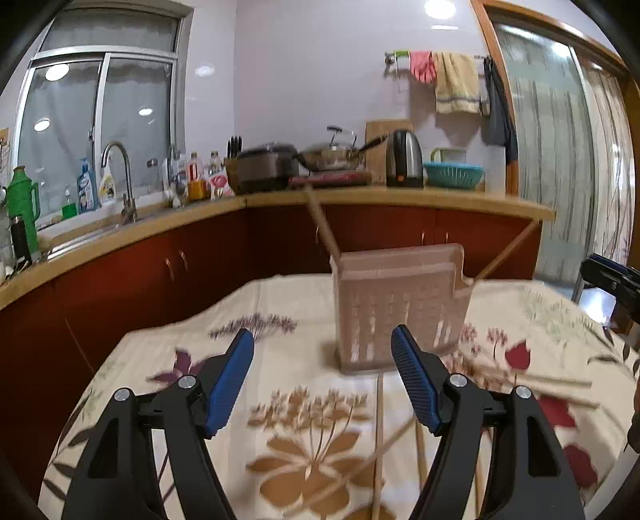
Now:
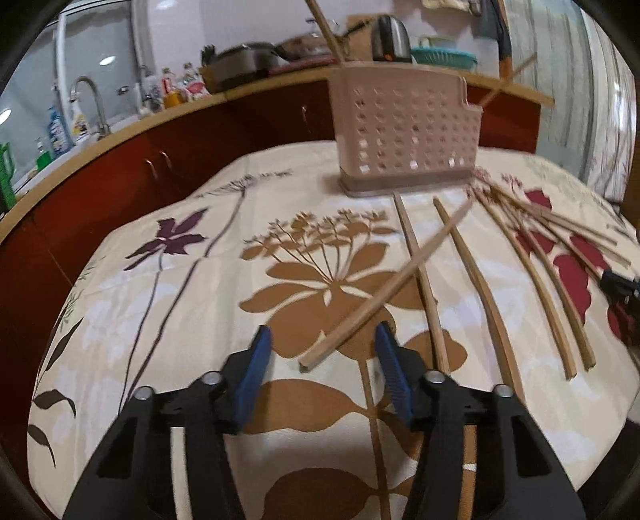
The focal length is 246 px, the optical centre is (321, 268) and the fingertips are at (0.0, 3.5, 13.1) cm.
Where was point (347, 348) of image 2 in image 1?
[315, 508]
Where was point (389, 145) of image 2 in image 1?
[379, 338]
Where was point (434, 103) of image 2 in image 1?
[425, 298]
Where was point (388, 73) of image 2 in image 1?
[384, 281]
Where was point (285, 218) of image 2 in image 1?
[285, 390]
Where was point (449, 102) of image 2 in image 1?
[440, 293]
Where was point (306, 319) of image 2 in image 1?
[291, 485]
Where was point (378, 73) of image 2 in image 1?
[374, 282]
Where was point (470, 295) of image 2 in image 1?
[412, 480]
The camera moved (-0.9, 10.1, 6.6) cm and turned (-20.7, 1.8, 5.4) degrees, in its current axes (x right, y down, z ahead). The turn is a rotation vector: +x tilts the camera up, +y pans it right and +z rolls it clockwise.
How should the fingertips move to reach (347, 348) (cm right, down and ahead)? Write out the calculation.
Same point in image 1: (315, 508)
Lens distortion: too large to triangulate
Depth ~ 13.2 cm
Right of the camera ~ 1.4 cm
Down from the camera ~ 4.5 cm
From the fingertips = (right, down, depth) - fingertips = (1.4, 4.5, 13.2) - (0.0, 3.5, 13.1) = (1.4, 1.0, 0.1) cm
Would the fingertips close on that exact spot? yes
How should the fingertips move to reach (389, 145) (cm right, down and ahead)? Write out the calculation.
Same point in image 1: (379, 338)
Lens distortion: too large to triangulate
Depth ~ 22.2 cm
Right of the camera ~ 7.0 cm
Down from the camera ~ -12.6 cm
From the fingertips = (right, down, depth) - fingertips = (7.0, -12.6, 22.2) - (0.0, 3.5, 13.1) = (7.0, -16.1, 9.1) cm
Would the fingertips close on that exact spot? no
